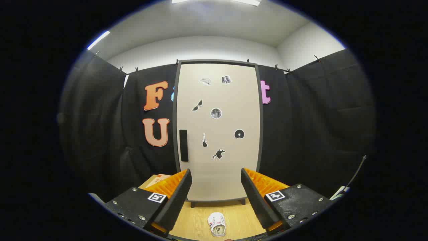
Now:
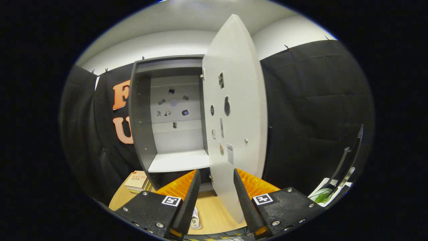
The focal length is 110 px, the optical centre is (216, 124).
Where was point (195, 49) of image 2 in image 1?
[228, 55]
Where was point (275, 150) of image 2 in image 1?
[304, 163]
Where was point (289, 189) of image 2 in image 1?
on the gripper
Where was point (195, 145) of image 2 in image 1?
hidden
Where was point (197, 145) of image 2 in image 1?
hidden
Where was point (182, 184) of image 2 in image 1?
on the gripper
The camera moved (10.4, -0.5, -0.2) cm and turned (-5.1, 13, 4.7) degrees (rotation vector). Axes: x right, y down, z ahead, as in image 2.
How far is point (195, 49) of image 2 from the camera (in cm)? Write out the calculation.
In image 1: (228, 55)
Lens distortion: too large to triangulate
Depth ≈ 102.3 cm
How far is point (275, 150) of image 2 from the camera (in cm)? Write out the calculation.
In image 1: (304, 163)
Lens distortion: too large to triangulate
Depth ≈ 95.7 cm
